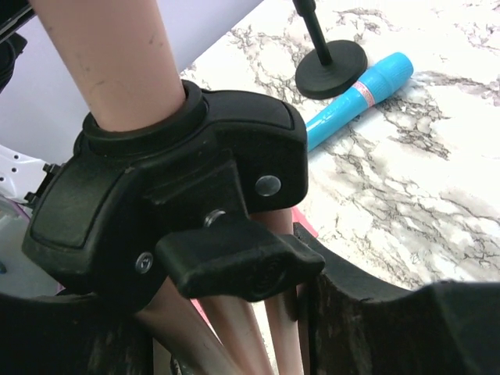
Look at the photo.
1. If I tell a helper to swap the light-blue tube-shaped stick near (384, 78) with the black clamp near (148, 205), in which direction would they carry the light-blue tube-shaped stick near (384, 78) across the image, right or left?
left
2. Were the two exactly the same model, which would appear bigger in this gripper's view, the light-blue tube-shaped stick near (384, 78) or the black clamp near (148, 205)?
the black clamp
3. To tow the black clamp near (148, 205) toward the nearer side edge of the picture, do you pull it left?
yes
